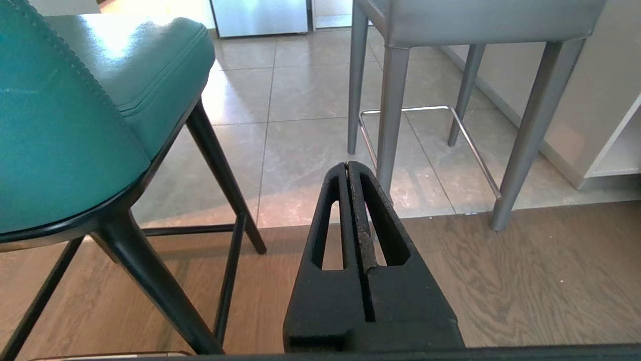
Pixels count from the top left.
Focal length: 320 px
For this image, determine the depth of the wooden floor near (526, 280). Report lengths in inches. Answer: 32.6 inches
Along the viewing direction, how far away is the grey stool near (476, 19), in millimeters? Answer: 567 millimeters
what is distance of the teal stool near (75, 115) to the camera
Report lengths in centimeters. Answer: 23.1 centimeters
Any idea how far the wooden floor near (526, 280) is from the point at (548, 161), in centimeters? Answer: 56.2 centimeters
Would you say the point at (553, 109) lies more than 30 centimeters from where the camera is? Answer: yes
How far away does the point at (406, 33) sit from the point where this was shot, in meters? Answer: 0.577 meters
